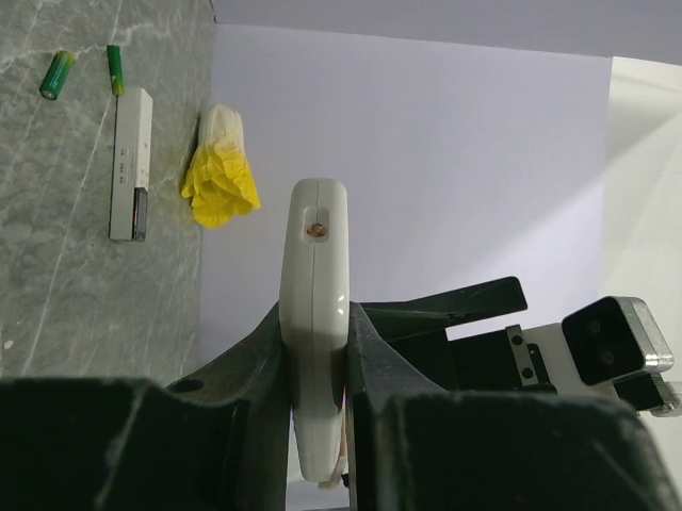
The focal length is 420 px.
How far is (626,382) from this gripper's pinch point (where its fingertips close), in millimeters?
180

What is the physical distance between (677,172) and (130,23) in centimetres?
119.0

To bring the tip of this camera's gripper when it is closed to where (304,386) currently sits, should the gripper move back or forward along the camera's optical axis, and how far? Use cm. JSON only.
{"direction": "back", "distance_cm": 3.4}

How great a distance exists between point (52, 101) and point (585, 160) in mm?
993

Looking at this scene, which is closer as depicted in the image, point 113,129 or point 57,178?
point 57,178

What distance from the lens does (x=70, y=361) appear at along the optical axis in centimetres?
33.8

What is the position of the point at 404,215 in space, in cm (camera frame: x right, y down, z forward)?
(13.5, -8.9, 87.0)

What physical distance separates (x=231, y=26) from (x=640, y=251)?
106.3 centimetres

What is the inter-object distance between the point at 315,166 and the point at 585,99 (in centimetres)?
63.3

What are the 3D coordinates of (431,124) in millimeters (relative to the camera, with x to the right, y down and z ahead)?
(195, -287, 888)

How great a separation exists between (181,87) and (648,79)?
1.07 meters

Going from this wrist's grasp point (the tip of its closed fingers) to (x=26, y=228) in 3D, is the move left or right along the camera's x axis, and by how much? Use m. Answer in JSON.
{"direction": "left", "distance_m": 0.206}

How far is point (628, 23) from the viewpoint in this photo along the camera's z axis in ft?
2.71

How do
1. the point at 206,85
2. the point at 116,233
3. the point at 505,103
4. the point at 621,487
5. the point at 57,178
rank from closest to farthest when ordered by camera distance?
the point at 621,487
the point at 57,178
the point at 116,233
the point at 206,85
the point at 505,103

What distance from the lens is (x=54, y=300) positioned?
1.029 ft

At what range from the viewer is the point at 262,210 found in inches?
32.75

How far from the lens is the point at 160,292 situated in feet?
1.81

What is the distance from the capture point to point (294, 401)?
0.11m

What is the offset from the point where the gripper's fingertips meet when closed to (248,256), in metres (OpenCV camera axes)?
(-0.173, -0.022, 0.673)

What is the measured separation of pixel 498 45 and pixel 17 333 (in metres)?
0.99

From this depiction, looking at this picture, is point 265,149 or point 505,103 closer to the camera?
point 265,149

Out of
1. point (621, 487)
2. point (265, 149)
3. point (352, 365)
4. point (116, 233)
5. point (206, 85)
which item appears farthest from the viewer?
point (265, 149)

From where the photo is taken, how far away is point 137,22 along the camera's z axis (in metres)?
0.45

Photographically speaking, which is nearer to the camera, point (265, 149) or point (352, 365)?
point (352, 365)

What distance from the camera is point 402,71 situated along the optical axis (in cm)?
88.8

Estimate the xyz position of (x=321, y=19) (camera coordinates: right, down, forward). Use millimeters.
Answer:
(-38, -488, 846)

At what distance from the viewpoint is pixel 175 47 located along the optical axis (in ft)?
1.90
